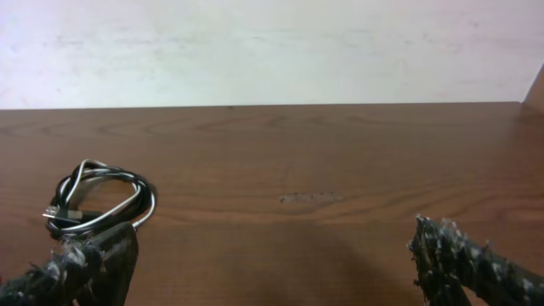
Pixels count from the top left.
[request] Is point (327, 52) more distant from the camera than 100 cm? Answer yes or no.
[reply] No.
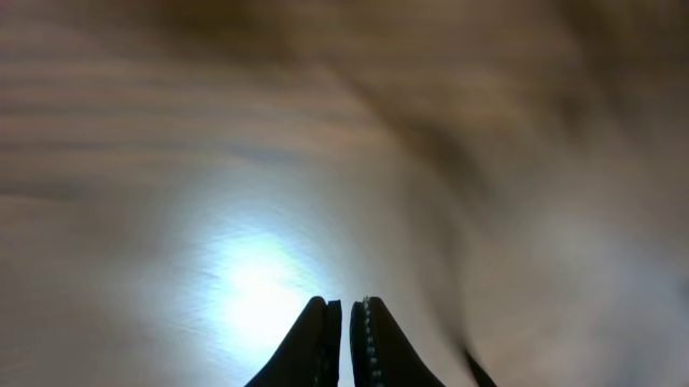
[request] Is point (218, 87) more distant from the camera than 20 cm? Answer yes or no.
[reply] No.
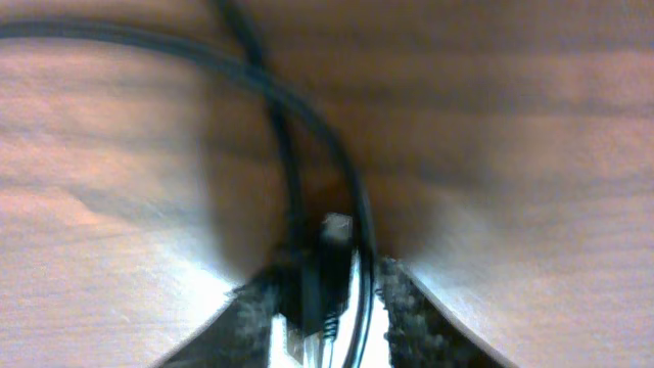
[request] Is point (112, 290) more distant from the camera than 6 cm? Answer yes or no.
[reply] Yes.
